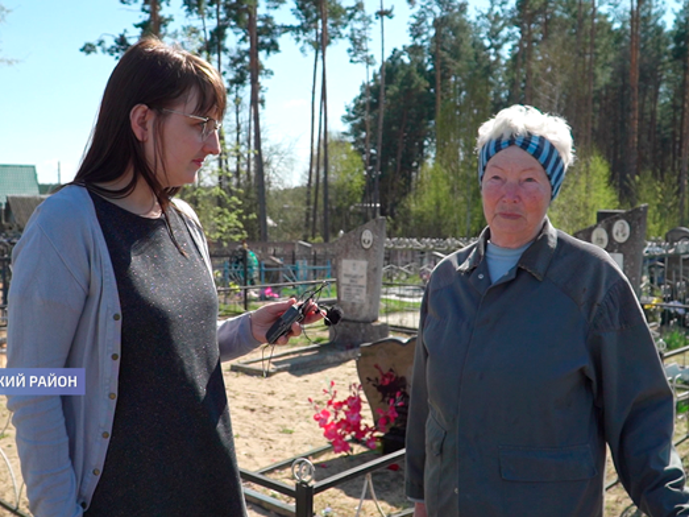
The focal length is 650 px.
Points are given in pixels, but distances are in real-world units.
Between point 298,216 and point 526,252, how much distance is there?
124ft

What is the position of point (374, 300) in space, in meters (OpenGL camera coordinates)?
(0.46, -0.63, -10.03)

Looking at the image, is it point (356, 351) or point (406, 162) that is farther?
point (406, 162)

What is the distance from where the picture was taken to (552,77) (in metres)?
29.5

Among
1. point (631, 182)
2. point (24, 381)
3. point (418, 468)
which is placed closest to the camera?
point (24, 381)

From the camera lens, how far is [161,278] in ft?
4.91

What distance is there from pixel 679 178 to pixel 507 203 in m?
34.7

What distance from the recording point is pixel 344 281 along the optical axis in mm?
10366

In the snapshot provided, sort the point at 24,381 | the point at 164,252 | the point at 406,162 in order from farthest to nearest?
the point at 406,162
the point at 164,252
the point at 24,381

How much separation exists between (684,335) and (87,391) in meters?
10.3

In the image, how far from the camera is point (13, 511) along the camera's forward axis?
3706mm

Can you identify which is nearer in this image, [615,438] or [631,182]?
[615,438]

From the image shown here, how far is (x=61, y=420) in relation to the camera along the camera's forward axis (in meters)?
1.33

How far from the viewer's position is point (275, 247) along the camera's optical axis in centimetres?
2157

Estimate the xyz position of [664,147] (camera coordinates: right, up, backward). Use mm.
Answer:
(20774, 7233, -43296)

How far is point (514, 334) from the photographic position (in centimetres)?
169

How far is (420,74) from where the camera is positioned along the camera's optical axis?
128 ft

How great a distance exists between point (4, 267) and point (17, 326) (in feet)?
33.7

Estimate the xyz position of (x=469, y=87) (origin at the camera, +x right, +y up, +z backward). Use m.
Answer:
(6.41, 8.76, -33.84)

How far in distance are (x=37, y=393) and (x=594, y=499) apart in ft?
4.43

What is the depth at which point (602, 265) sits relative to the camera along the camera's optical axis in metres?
1.70

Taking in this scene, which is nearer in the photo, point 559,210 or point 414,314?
point 414,314

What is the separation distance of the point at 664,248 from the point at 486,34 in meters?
27.1
